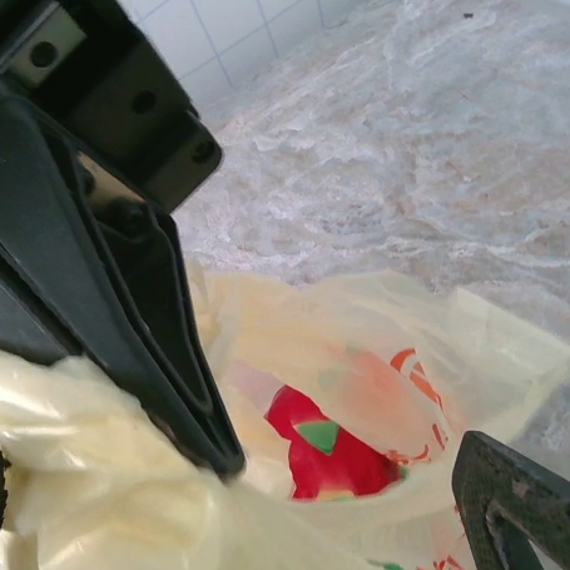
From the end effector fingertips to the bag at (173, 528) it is 17 millimeters.
